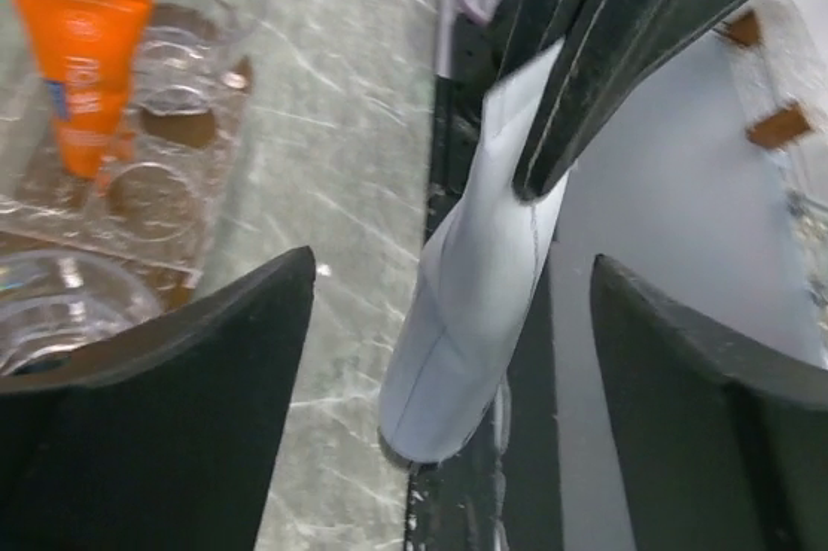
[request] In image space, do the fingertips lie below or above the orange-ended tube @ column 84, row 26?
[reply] below
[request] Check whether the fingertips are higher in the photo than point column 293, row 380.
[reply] yes
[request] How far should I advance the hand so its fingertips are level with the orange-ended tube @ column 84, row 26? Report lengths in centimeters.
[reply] 11.2
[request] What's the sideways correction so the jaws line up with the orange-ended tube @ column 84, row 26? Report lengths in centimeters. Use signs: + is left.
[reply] 14.8
